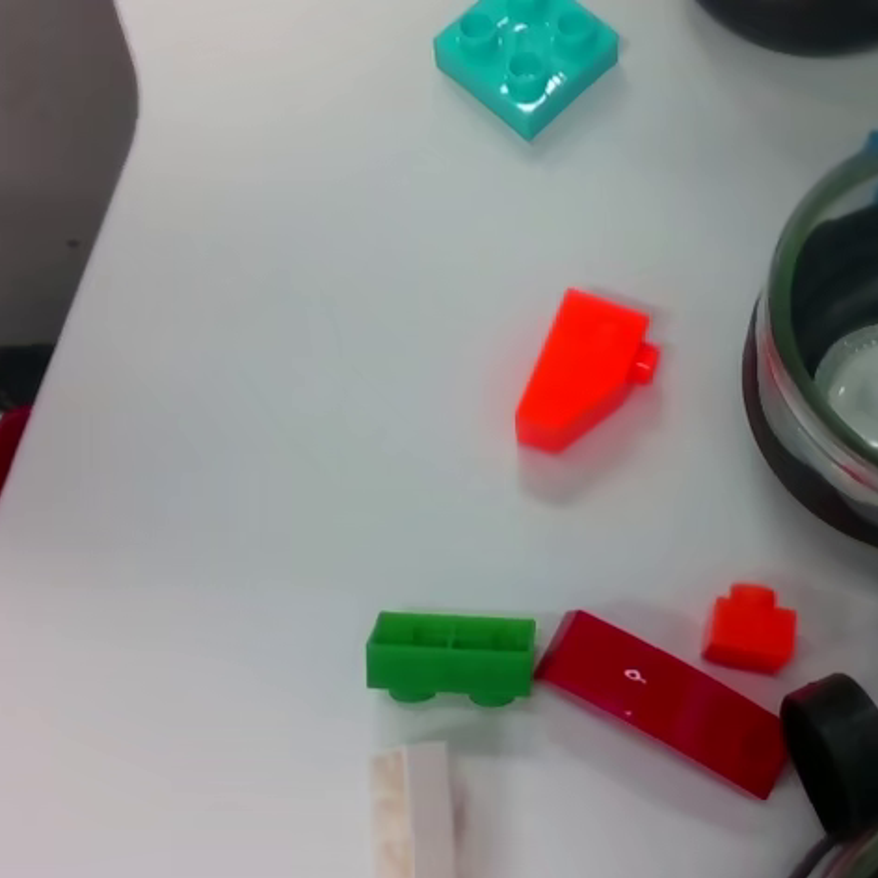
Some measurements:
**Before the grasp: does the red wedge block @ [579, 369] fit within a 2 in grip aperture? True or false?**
True

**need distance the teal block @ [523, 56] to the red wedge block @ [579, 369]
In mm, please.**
approx 81 mm

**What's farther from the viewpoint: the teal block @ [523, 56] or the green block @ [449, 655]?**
The teal block is further away.

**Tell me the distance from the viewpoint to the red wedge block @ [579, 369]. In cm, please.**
That's 23.0 cm.

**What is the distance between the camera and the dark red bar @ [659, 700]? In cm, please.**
It's about 21.0 cm away.

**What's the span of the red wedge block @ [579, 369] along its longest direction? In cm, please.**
That's around 3.4 cm.

